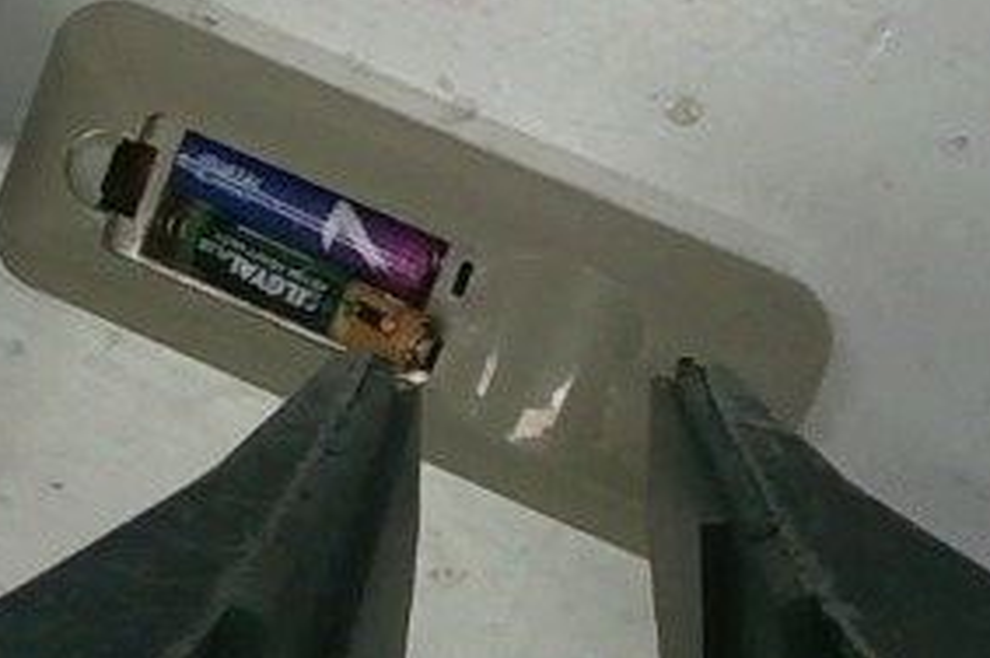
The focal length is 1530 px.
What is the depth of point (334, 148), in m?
0.232
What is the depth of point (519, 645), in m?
0.255
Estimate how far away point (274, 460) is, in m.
0.110
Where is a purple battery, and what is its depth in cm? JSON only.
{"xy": [225, 180], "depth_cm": 23.5}
